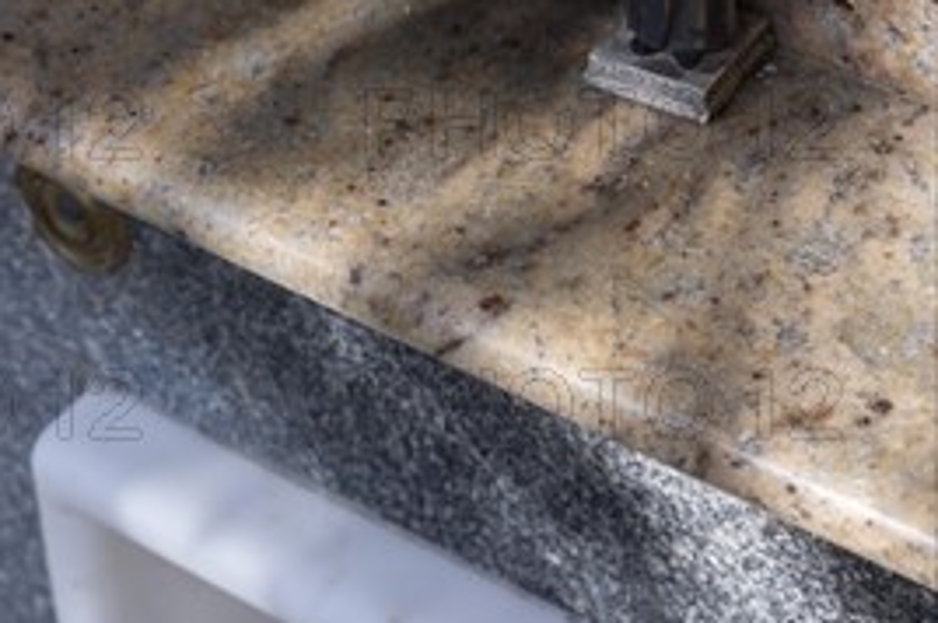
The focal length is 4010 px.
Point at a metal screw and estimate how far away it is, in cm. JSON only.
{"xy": [75, 222], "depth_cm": 112.8}
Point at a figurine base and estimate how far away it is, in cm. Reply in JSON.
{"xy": [673, 78], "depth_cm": 101.7}
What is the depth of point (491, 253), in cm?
99.0
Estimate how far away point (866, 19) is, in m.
1.011
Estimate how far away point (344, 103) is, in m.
1.041
